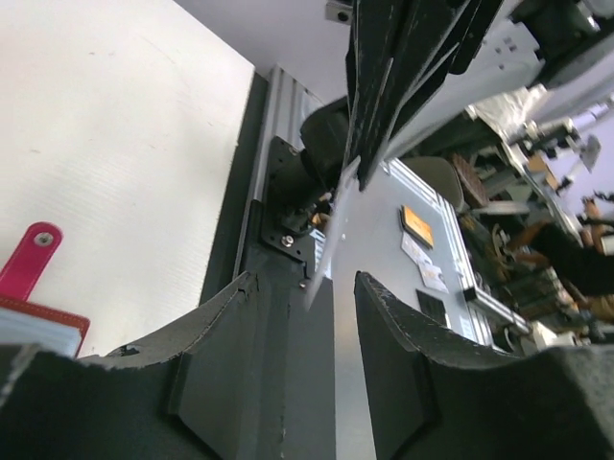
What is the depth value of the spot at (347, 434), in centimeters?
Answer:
38.2
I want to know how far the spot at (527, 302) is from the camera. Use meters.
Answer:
3.277
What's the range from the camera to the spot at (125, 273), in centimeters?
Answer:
30.6
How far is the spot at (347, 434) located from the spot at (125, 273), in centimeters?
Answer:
26.7
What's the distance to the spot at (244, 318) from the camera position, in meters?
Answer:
0.119
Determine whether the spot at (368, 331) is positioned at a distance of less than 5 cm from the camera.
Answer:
no
